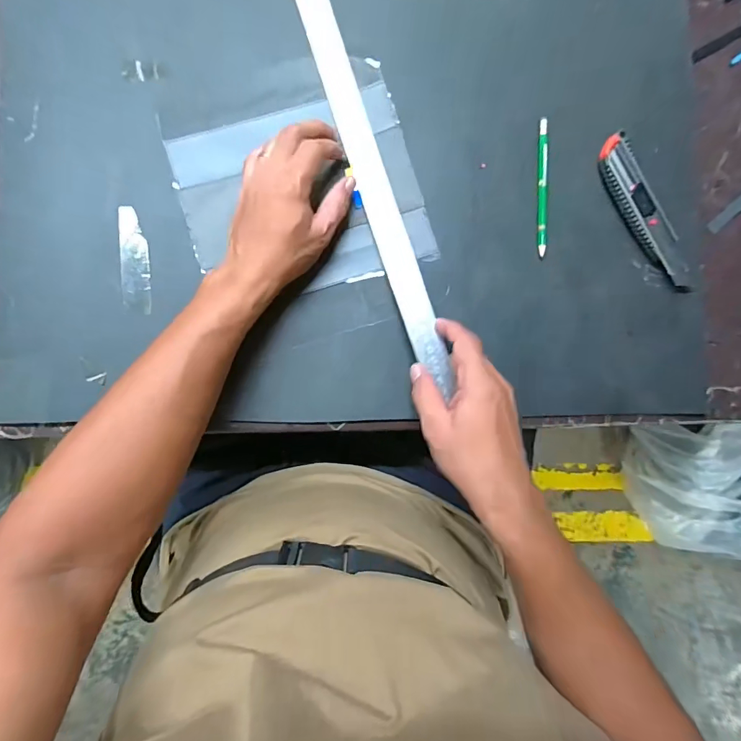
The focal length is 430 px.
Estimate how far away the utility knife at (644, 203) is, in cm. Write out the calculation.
Edge pixels: (606, 139), (684, 292)
Real size across the view ≈ 16.9 cm
Size in pixels = √((684 - 606)² + (292 - 139)²) = 172 px
Depth = focal length · real size / size in pixels = 430 · 16.9 / 172 = 42.2 cm
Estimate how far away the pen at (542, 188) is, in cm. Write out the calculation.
Edge pixels: (543, 117), (541, 259)
Real size across the view ≈ 13.9 cm
Size in pixels = √((543 - 541)² + (259 - 117)²) = 142 px
Depth = focal length · real size / size in pixels = 430 · 13.9 / 142 = 42.1 cm
